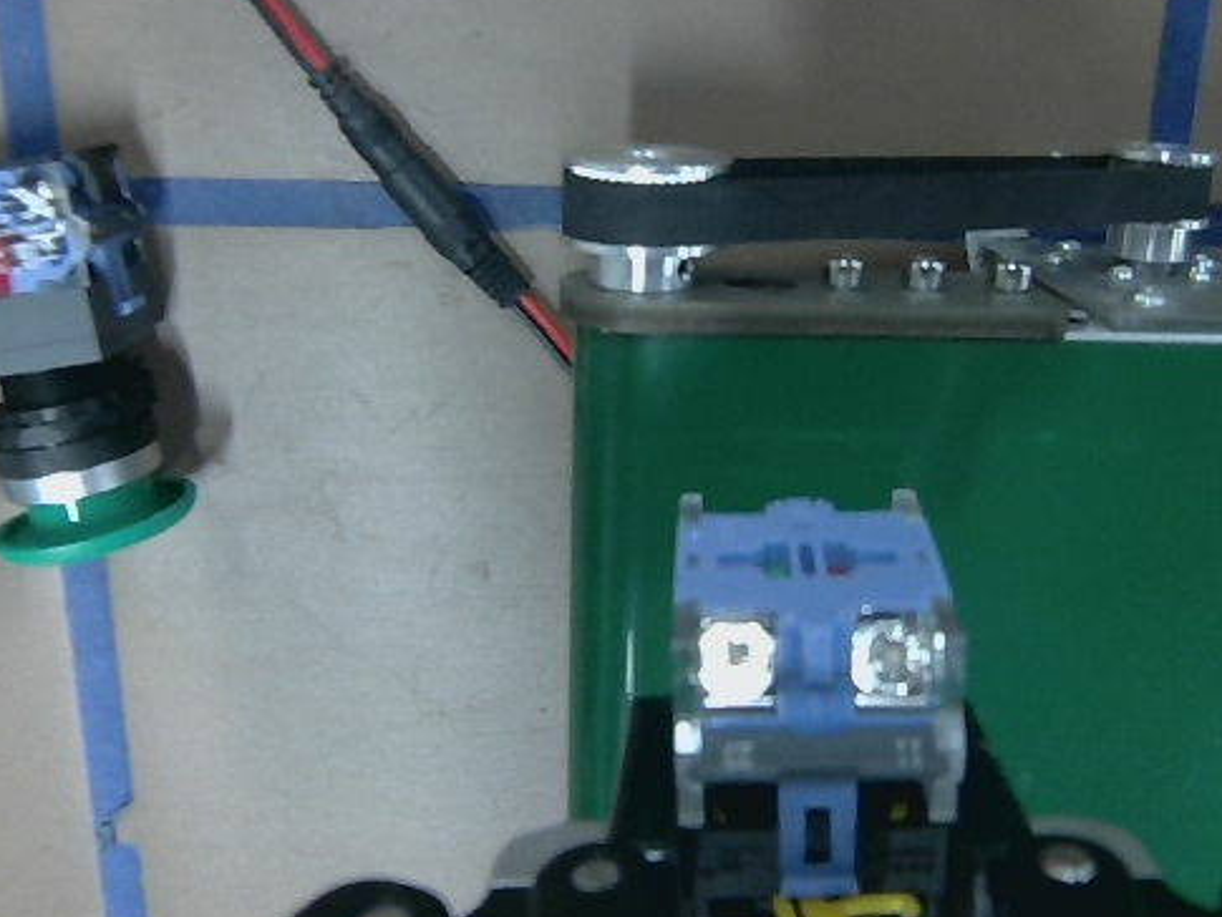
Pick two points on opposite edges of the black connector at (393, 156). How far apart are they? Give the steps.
Real size ≈ 6.0 cm
Edge pixels: (320, 73), (518, 298)
Size in pixels = √((518 - 320)² + (298 - 73)²) = 300 px
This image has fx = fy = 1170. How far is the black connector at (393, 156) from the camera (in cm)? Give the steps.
Depth = focal length × real size / size in pixels = 1170 × 6.0 / 300 = 23.4 cm
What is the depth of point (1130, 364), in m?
0.196
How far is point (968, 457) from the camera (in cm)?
19.8
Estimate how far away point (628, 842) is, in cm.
12.0
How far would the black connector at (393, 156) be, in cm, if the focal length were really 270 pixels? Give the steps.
Depth = focal length × real size / size in pixels = 270 × 6.0 / 300 = 5.4 cm
